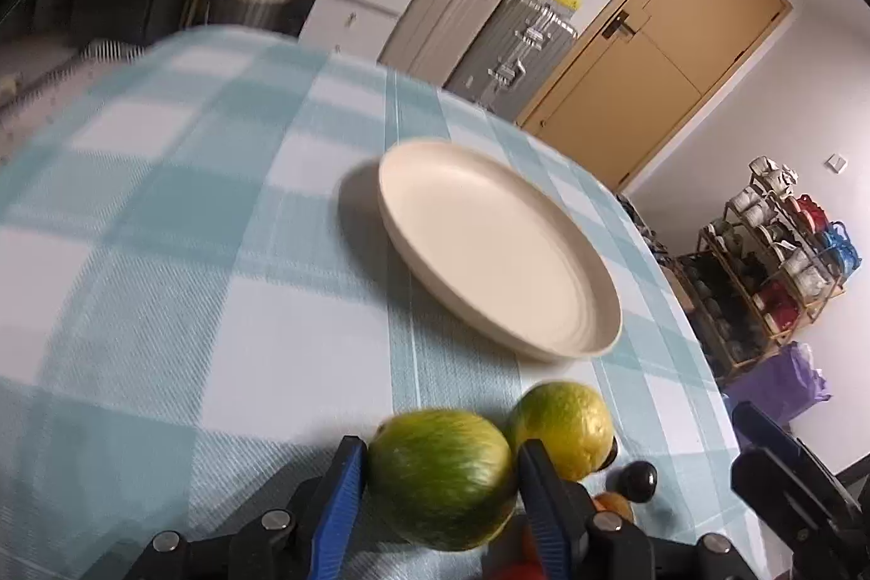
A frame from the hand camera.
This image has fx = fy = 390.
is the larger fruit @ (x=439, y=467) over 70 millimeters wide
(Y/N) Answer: N
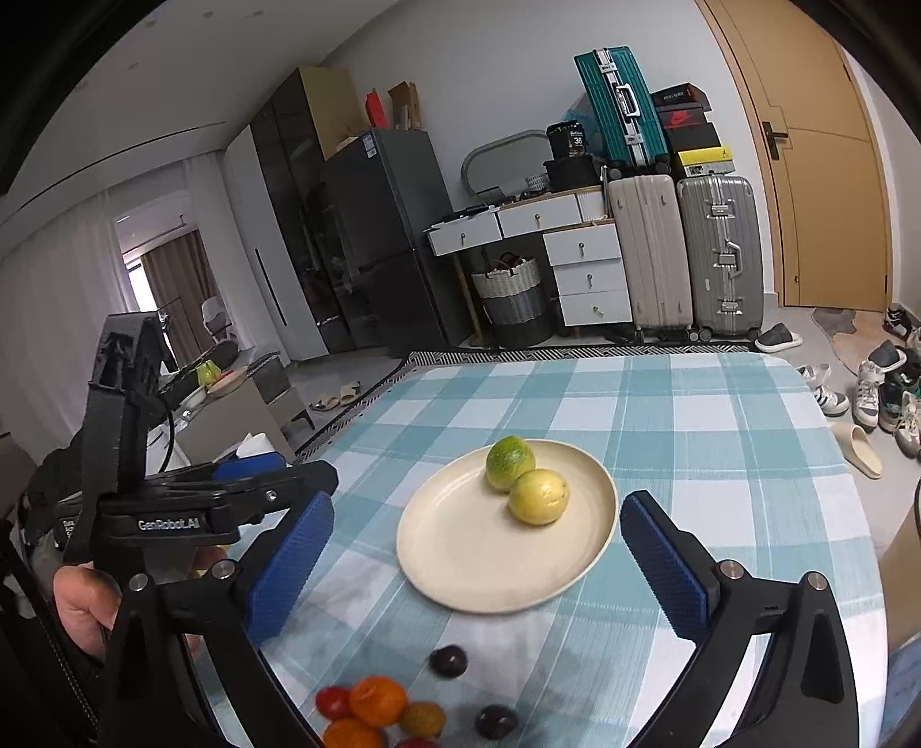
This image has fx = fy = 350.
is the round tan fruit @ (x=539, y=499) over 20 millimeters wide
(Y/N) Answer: Y
